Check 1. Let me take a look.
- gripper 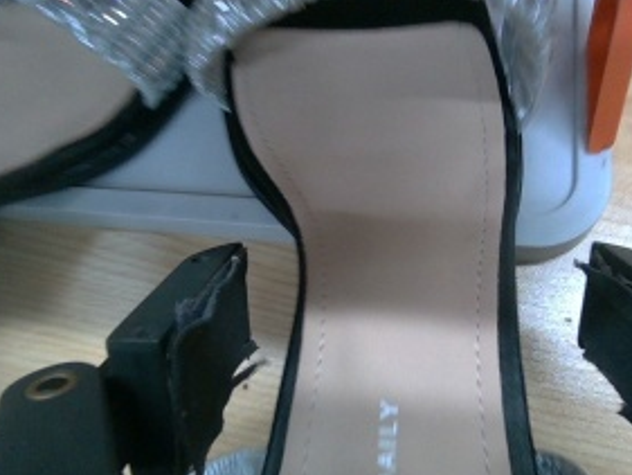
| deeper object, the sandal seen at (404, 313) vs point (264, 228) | Point (264, 228). |
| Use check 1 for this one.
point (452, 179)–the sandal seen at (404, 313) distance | 3.8 cm. |
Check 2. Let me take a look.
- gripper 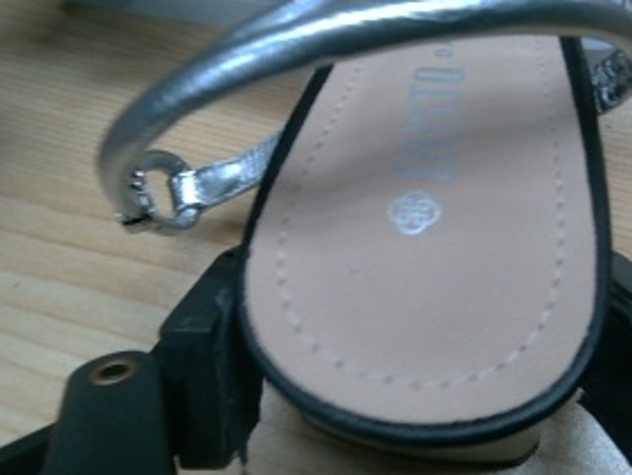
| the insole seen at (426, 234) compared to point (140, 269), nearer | The insole seen at (426, 234). |
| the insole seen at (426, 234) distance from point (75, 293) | 10.8 cm. |
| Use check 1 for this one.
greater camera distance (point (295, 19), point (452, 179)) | Point (295, 19). |
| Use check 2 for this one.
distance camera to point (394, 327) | 5.9 cm. |
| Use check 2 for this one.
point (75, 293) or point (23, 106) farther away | Point (23, 106). |
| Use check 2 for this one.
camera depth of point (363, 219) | 6.9 cm. |
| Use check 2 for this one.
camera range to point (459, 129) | 7.4 cm. |
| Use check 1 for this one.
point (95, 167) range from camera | 17.0 cm. |
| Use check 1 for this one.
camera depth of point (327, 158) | 13.4 cm. |
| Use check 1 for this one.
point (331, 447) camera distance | 9.5 cm. |
